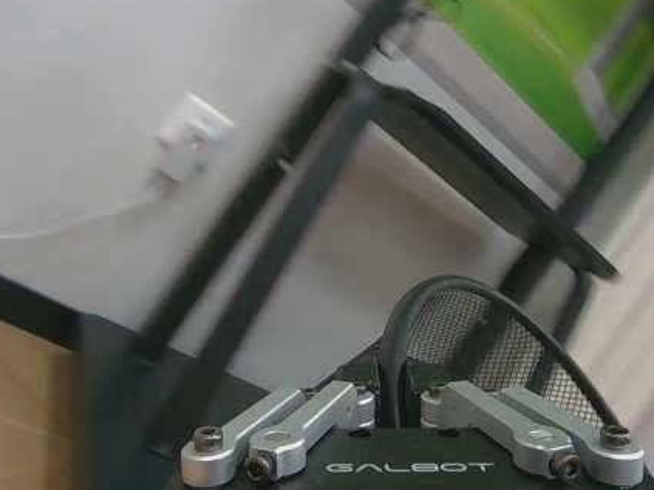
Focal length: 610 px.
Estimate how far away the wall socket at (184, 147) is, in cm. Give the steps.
True size ≈ 12.2 cm
Opposite edges: (165, 176), (211, 107)
Size in the image = sqrt((211 - 165)^2 + (176 - 107)^2) = 83 px
Depth = focal length * true size / size in the image = 610 * 12.2 / 83 = 89.7 cm
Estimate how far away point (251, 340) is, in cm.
105.7
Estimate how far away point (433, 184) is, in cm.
110.2
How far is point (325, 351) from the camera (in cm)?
112.4
